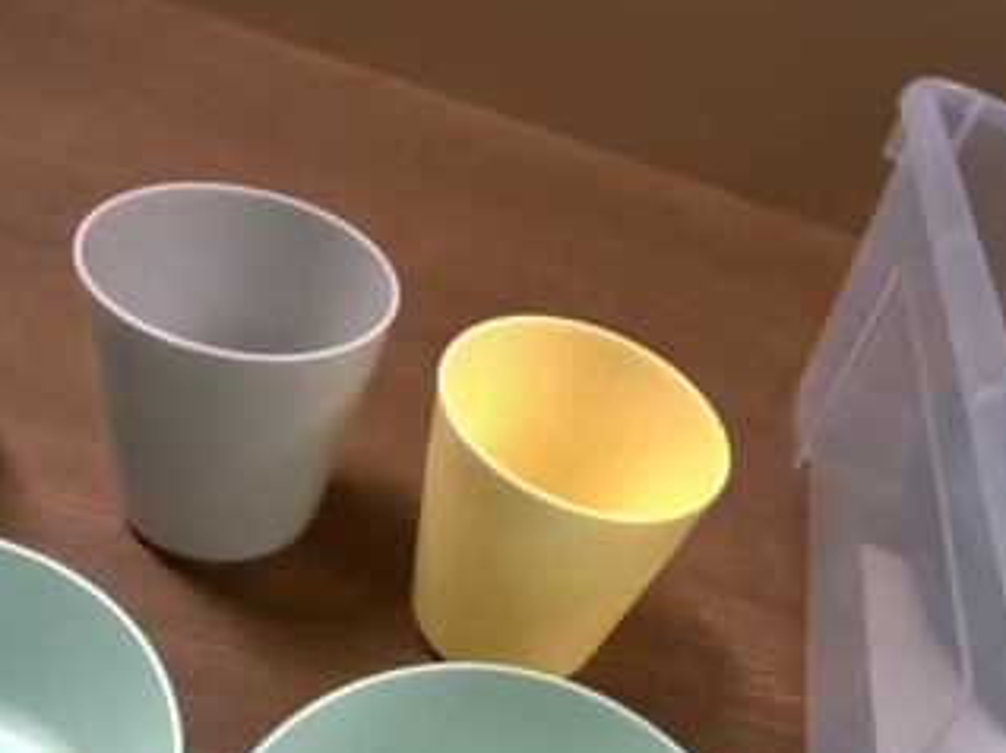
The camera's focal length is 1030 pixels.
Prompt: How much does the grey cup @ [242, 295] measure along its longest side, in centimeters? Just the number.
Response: 10.0

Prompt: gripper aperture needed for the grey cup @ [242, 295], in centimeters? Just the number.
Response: 6.9

